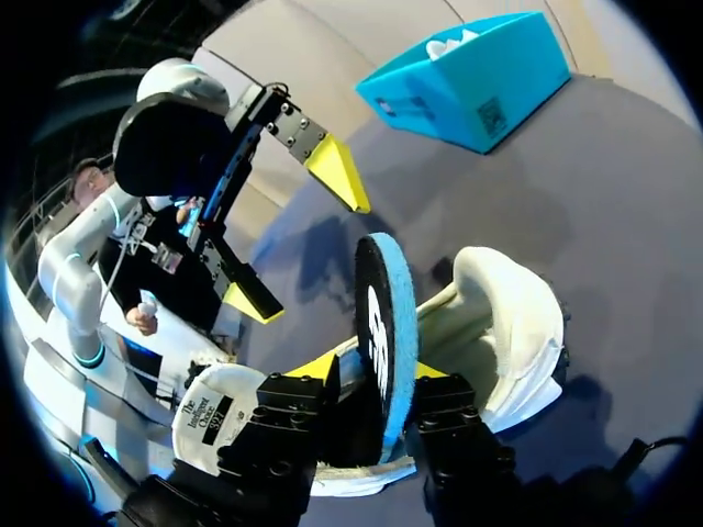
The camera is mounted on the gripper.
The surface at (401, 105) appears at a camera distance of 13.0 inches.
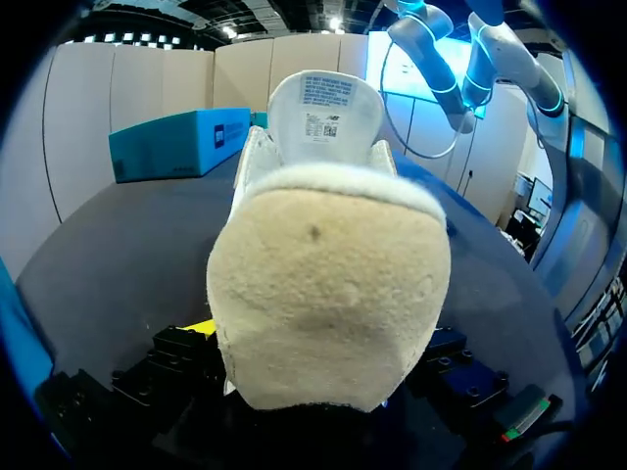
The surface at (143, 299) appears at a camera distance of 5.1 inches.
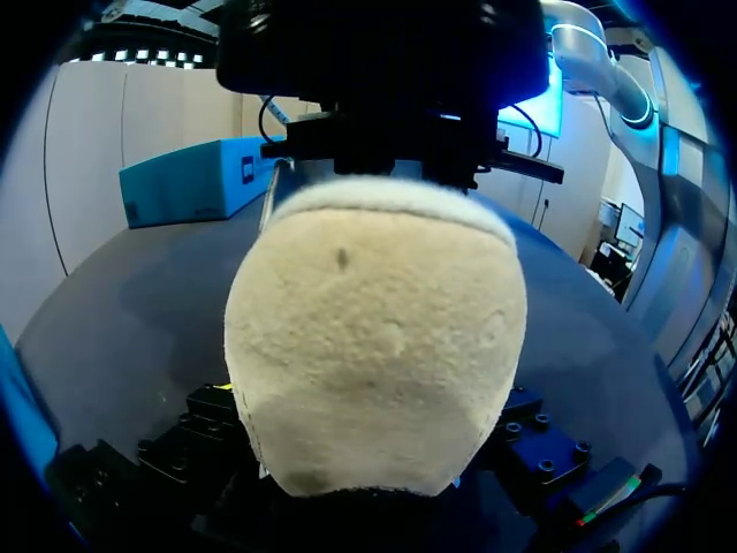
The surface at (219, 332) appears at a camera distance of 6.2 inches.
